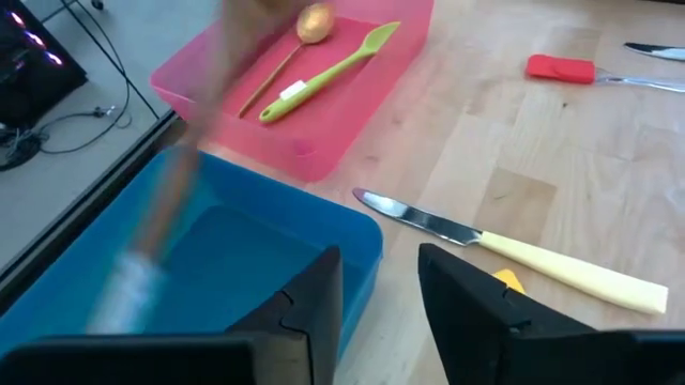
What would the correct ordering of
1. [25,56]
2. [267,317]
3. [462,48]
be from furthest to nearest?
[25,56], [462,48], [267,317]

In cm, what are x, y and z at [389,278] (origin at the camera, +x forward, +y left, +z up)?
(25.2, -3.2, -6.0)

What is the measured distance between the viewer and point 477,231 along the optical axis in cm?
25.7

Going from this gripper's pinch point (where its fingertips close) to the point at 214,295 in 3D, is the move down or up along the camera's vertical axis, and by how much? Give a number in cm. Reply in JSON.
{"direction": "down", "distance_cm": 5.6}

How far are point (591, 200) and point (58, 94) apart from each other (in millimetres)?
2506

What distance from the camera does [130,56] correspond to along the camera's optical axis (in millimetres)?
2071

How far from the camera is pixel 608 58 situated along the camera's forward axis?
34.3 cm

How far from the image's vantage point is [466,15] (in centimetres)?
41.4

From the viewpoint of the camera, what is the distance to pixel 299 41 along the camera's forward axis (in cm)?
42.5

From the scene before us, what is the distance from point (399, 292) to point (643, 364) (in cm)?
21.6

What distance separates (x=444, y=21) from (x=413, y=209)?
0.874 feet

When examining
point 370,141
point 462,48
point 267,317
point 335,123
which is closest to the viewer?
point 267,317

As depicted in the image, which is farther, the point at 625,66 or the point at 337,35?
the point at 337,35

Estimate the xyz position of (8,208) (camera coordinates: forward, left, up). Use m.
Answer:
(1.522, 1.495, -0.052)

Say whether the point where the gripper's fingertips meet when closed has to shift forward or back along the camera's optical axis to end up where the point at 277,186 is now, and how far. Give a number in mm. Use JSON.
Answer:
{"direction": "forward", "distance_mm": 122}

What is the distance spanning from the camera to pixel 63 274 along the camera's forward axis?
0.715ft

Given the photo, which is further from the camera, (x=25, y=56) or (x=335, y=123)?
(x=25, y=56)

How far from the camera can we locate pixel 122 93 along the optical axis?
1870 mm

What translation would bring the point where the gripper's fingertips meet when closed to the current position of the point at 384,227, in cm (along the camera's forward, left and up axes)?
(16.6, -2.1, -0.6)

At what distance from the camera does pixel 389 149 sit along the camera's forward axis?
1.042 ft

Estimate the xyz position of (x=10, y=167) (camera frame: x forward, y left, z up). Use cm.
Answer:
(166.4, 162.5, 14.0)

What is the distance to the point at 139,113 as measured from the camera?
174.6cm

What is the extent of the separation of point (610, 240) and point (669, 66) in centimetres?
21.0

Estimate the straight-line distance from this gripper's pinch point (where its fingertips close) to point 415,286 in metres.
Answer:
0.15

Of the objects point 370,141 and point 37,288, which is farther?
point 370,141

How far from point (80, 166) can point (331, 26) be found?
169.5cm

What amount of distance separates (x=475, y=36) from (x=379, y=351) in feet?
1.15
